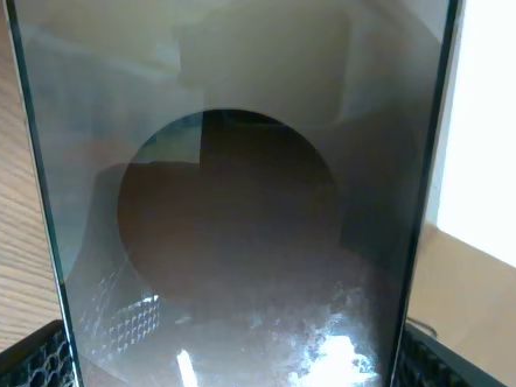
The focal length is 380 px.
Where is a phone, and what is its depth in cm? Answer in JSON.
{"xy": [232, 117], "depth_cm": 7.2}
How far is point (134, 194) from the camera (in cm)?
7.7
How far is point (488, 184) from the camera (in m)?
0.660
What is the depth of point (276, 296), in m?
0.084
